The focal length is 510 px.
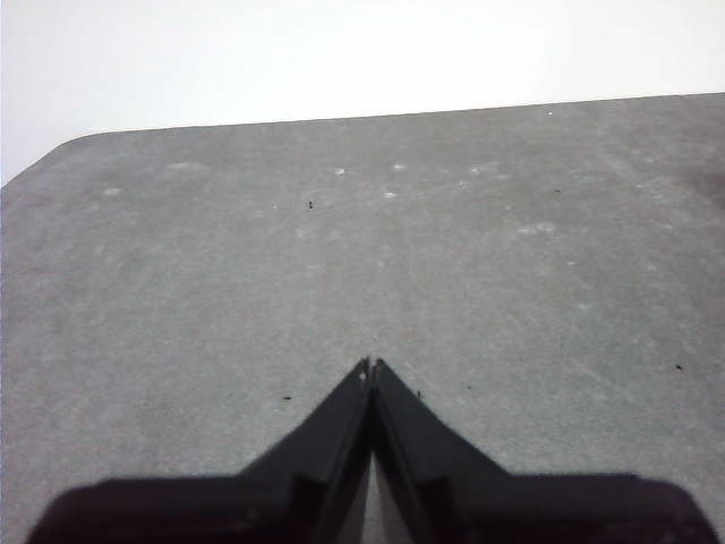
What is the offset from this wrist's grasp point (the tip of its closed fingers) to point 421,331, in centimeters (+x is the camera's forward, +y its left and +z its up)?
(18.2, -3.1, -0.9)

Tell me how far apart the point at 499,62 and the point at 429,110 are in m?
0.106

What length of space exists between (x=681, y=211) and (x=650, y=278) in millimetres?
119

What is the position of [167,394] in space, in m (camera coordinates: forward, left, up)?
(0.278, 0.110, -0.066)

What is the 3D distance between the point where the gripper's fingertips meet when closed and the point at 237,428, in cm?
14.9

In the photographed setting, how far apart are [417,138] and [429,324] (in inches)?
13.97

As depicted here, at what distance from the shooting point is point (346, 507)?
9.2cm

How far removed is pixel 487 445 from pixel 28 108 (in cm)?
71.7

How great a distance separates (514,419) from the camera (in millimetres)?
255

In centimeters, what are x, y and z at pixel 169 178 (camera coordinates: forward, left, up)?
(54.5, 21.3, 10.0)

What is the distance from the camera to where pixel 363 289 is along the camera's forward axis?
0.355 metres

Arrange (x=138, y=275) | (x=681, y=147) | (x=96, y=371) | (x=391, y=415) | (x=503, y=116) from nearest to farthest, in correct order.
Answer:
(x=391, y=415)
(x=96, y=371)
(x=138, y=275)
(x=681, y=147)
(x=503, y=116)

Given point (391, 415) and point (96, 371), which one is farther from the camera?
point (96, 371)

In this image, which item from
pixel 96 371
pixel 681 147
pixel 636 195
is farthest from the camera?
pixel 681 147

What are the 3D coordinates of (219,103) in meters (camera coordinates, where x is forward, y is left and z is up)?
(0.681, 0.200, 0.223)

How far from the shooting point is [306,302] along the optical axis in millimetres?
344

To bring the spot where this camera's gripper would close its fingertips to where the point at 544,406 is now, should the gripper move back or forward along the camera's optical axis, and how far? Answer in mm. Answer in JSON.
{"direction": "forward", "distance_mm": 128}

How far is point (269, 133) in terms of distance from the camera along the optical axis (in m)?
0.661

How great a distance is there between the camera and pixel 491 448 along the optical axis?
24.1cm

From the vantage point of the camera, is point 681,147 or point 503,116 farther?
point 503,116

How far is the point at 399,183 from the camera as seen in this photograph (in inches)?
19.99

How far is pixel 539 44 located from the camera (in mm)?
670

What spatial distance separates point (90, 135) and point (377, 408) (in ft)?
2.380

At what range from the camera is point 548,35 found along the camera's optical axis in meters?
0.666

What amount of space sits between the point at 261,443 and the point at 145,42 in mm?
581

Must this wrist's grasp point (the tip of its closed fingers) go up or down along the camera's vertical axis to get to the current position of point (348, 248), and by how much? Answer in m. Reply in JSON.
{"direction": "up", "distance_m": 0.046}

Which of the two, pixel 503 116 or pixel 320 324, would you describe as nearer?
pixel 320 324
